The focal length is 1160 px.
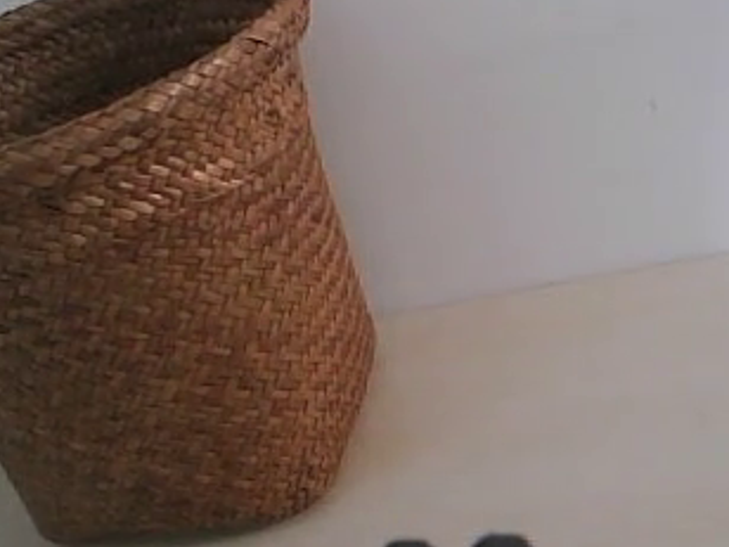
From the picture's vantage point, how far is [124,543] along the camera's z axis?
642mm

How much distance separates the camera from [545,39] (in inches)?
26.25

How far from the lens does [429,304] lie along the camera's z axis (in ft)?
2.54

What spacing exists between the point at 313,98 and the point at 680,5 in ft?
0.73

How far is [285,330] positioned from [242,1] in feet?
0.63

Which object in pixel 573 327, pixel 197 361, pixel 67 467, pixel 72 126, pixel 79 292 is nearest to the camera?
pixel 72 126

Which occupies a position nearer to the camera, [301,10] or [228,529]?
[301,10]

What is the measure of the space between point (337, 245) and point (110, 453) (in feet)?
0.52

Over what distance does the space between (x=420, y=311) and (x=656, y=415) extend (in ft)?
0.73

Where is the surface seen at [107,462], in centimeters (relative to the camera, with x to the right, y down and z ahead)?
(-12.6, 9.4, 58.8)

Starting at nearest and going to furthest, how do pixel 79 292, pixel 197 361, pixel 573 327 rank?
pixel 79 292 < pixel 197 361 < pixel 573 327

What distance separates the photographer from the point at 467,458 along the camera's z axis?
1.998ft

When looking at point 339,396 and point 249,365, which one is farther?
point 339,396

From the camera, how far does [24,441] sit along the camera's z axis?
590mm

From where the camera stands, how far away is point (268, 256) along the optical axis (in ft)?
1.84

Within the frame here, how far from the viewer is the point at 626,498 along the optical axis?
53.9 centimetres

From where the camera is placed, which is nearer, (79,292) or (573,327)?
(79,292)

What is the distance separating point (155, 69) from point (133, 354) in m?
0.24

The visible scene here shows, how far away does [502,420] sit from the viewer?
0.63 m

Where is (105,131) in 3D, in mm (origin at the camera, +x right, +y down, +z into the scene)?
(-100, -55, 467)

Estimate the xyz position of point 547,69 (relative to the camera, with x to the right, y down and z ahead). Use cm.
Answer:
(10.7, -11.8, 67.5)

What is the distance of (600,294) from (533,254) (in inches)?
2.01

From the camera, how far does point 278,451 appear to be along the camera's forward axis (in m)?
0.59
